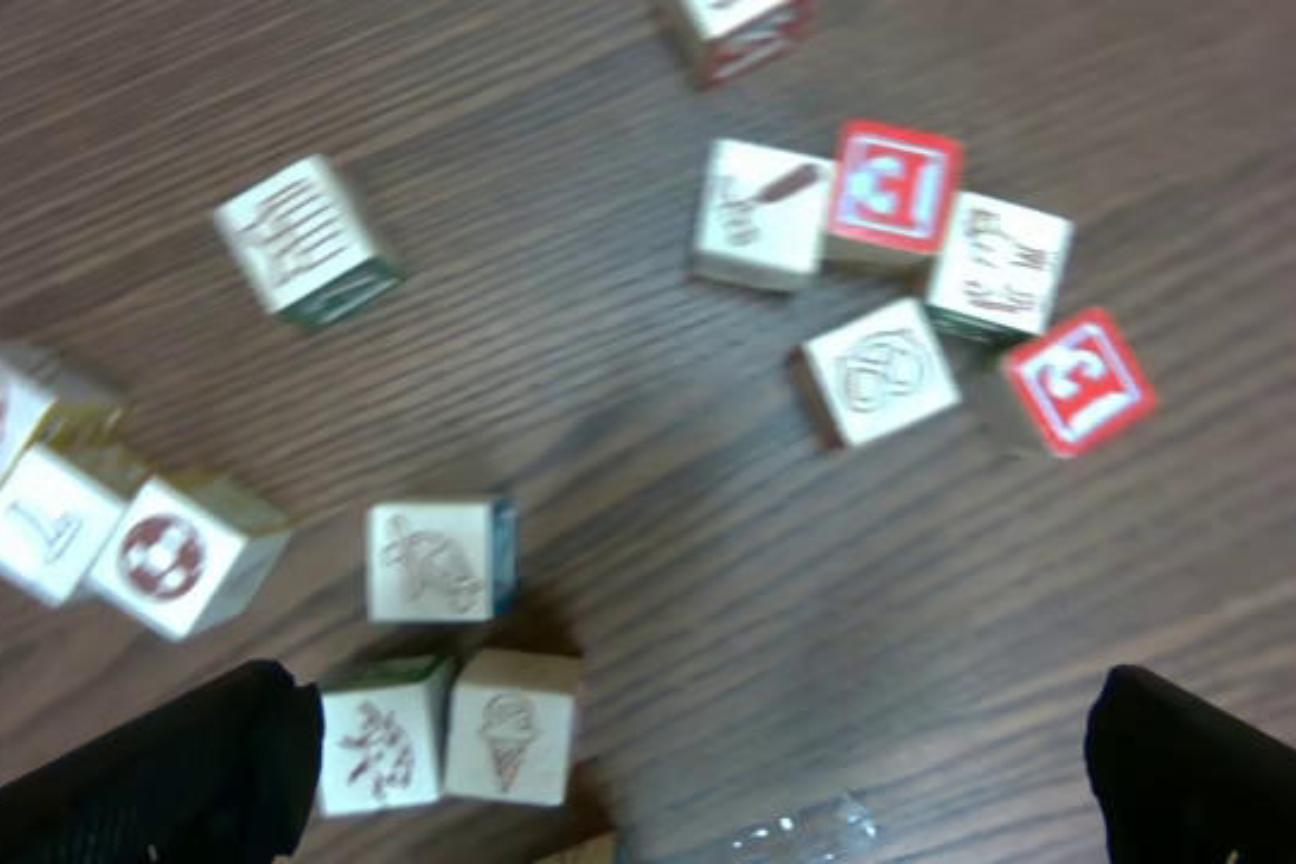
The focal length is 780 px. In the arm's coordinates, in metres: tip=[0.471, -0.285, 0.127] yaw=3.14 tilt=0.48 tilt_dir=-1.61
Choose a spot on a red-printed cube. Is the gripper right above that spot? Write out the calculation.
Red-printed cube: pixel (901, 164)
Spot straight below the gripper: (664, 561)
Error right in the image ~ 0.058 m
Error up in the image ~ 0.104 m
Image right, in the arm's axes = (cos(yaw), sin(yaw)) = (cos(3.14), sin(3.14)) = (-1.000, 0.002)
Image up, in the arm's axes = (-sin(yaw), cos(yaw)) = (-0.002, -1.000)
Move = error right * image right + error up * image up = 0.058 * (-1.000, 0.002) + 0.104 * (-0.002, -1.000) = (-0.058, -0.104) m
New position = tip + move = (0.471, -0.285) + (-0.058, -0.104) = (0.413, -0.389) m
Distance to move = sqrt((-0.058)**2 + (-0.104)**2) = 0.119 m
Lined up (within 0.02 m)? 0.119 >= 0.02, so no
